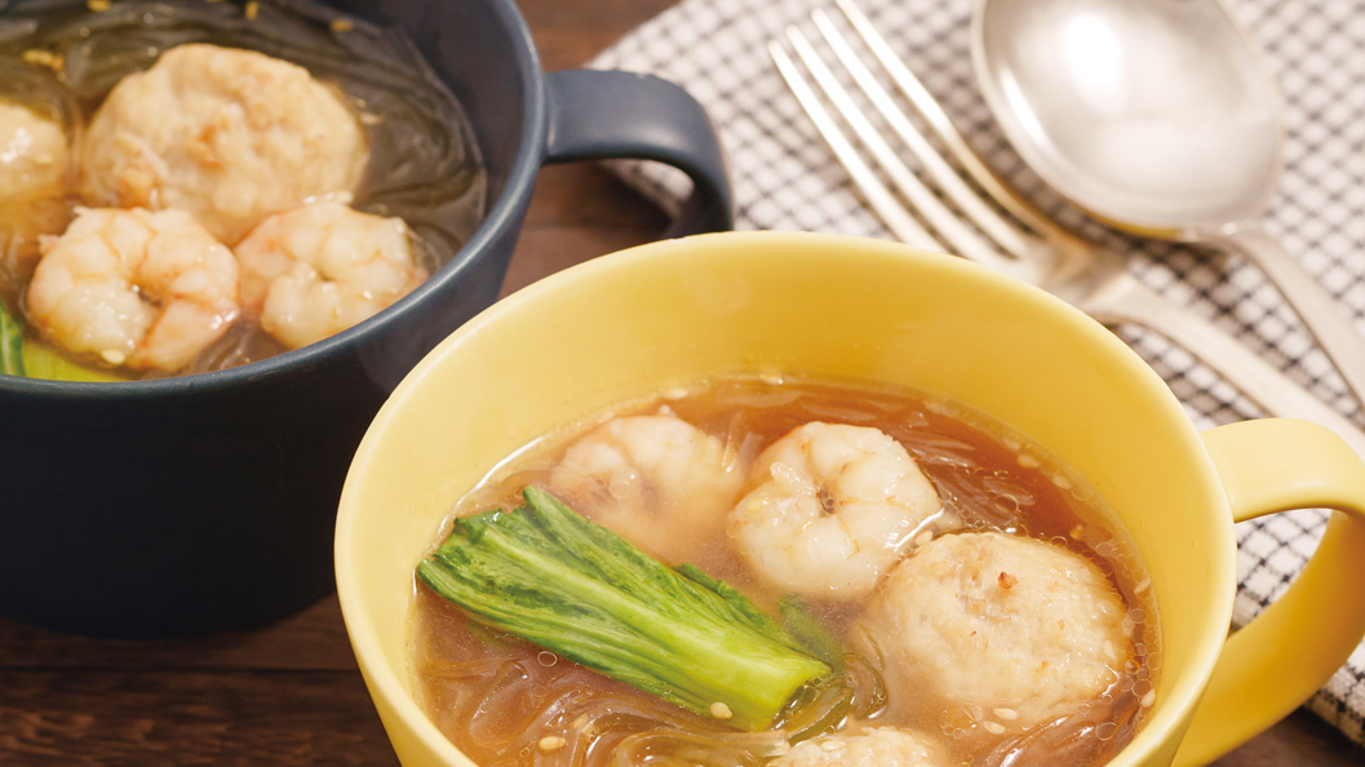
farthest of the fork handle at [1270, 395] and the yellow mug handle at [1311, 598] - the fork handle
farthest of point [960, 282] and the silver fork at [1036, 236] - the silver fork at [1036, 236]
farthest of point [828, 261] and point [129, 181] - point [129, 181]
depth reading for point [692, 424] - 291 millimetres
spatial distance the yellow mug handle at [1311, 598] to the silver fork at [1036, 236] - 119 millimetres
